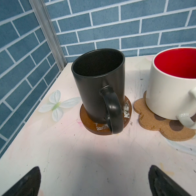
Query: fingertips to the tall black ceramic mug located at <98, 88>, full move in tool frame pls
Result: 0.8 centimeters to the right, 4.2 centimeters up, 7.9 centimeters forward.
